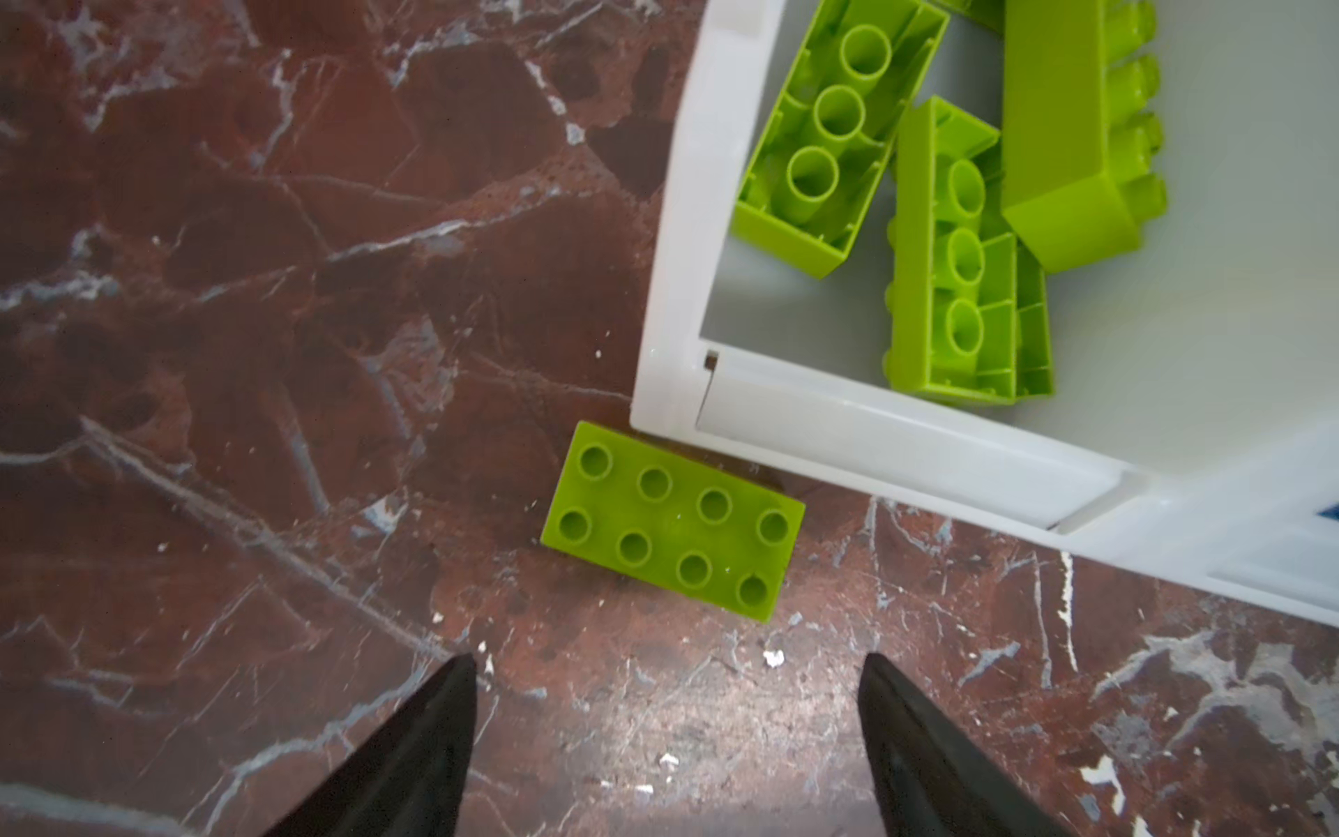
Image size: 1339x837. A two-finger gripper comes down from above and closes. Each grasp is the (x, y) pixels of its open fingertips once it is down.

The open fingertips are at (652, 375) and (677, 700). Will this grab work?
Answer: No

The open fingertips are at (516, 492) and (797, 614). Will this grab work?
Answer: Yes

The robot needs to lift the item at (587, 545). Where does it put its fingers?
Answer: [[547, 455], [787, 589]]

